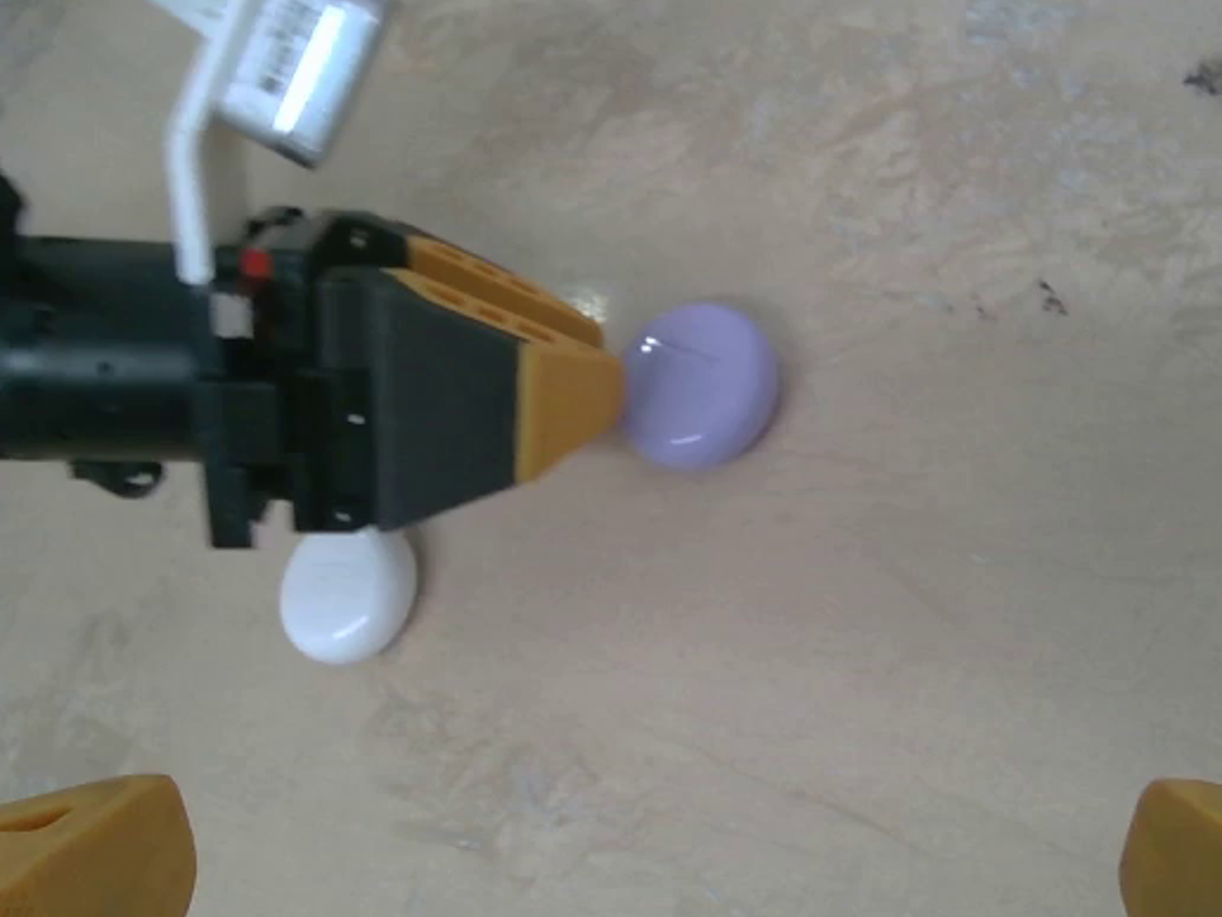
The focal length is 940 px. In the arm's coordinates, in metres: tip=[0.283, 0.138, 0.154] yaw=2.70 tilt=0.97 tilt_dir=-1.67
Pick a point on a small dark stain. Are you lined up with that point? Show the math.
Small dark stain: pixel (1218, 77)
Spot straight below the gripper: (932, 865)
Error right in the picture ≈ 0.098 m
Error up in the picture ≈ 0.189 m
Picture right, in the arm's axes = (cos(yaw), sin(yaw)) = (cos(2.70), sin(2.70)) = (-0.904, 0.427)
Picture up, in the arm's axes = (-sin(yaw), cos(yaw)) = (-0.427, -0.904)
Move = error right × picture right + error up × picture up = 0.098 × (-0.904, 0.427) + 0.189 × (-0.427, -0.904) = (-0.169, -0.129) m
New position = tip + move = (0.283, 0.138) + (-0.169, -0.129) = (0.114, 0.009) m
Length of the move = √((-0.169)² + (-0.129)²) = 0.213 m
Lined up (within 0.02 m)? 0.213 ≥ 0.02, so no
